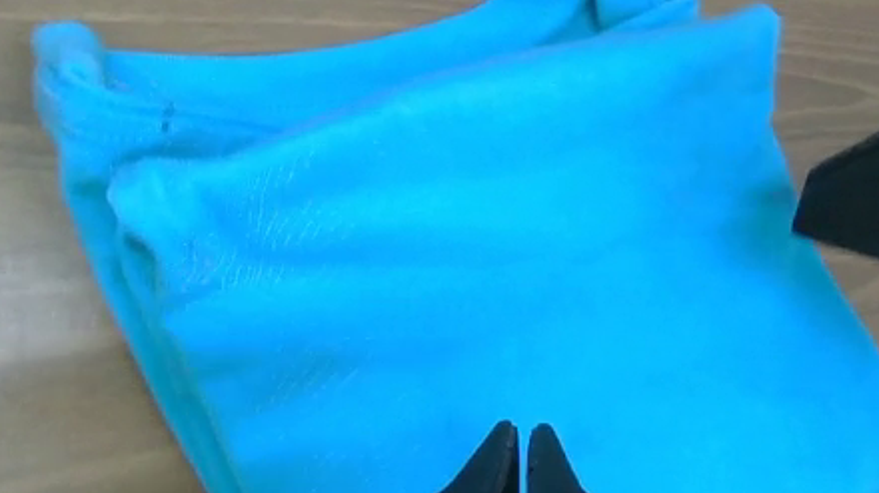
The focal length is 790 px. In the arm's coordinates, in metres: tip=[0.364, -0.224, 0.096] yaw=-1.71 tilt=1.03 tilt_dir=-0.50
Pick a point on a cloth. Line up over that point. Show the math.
Cloth: at (512, 210)
Going straight down, the gripper lands at: (415, 429)
Gap right in the picture ≈ 0.024 m
Gap up in the picture ≈ 0.058 m
Picture right, in the arm's axes = (cos(yaw), sin(yaw)) = (cos(-1.71), sin(-1.71)) = (-0.139, -0.990)
Picture up, in the arm's axes = (-sin(yaw), cos(yaw)) = (0.990, -0.139)
Move = gap right * picture right + gap up * picture up = 0.024 * (-0.139, -0.990) + 0.058 * (0.990, -0.139) = (0.054, -0.032) m
Goal = tip + move = (0.364, -0.224) + (0.054, -0.032) = (0.418, -0.256) m
Distance to move = sqrt(0.054^2 + (-0.032)^2) = 0.063 m
Lined up to begin with (within 0.02 m)? 0.063 >= 0.02, so no
